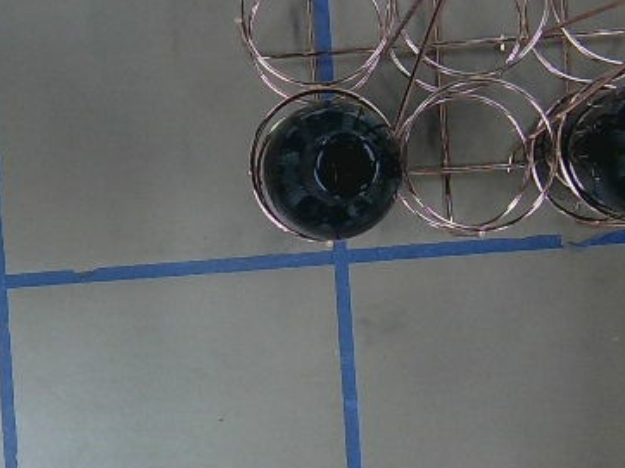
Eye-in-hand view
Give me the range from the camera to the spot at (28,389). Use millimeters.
Around 562 mm.
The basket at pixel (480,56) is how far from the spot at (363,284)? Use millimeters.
Around 179 mm.
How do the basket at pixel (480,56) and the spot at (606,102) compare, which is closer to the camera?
The spot at (606,102).
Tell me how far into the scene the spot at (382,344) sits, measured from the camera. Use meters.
Around 0.561 m.
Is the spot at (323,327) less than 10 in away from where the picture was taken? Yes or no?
No.
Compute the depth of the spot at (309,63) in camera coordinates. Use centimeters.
Around 56.0 cm.
